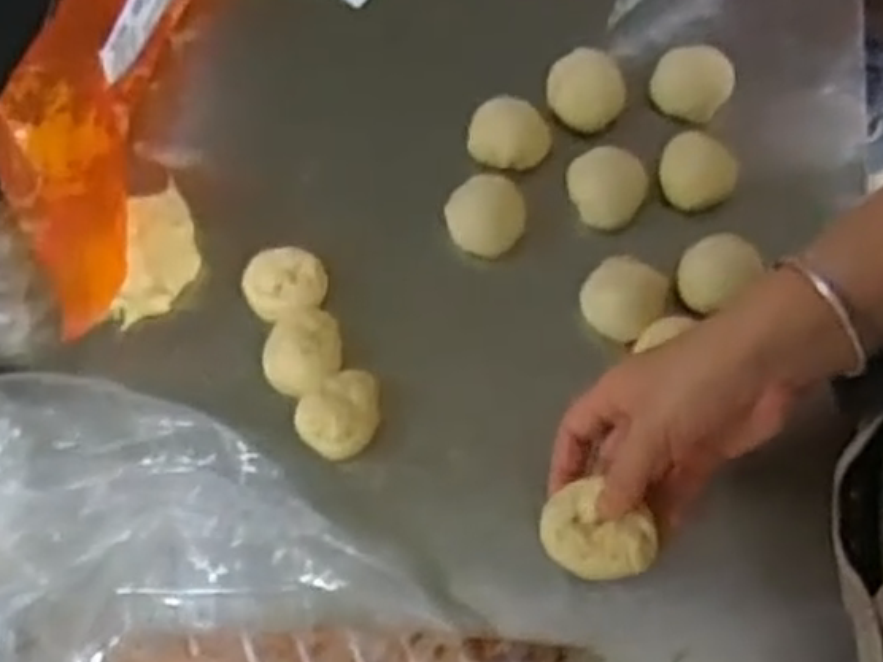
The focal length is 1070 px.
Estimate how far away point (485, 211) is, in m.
0.69
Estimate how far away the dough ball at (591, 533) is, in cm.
55.2
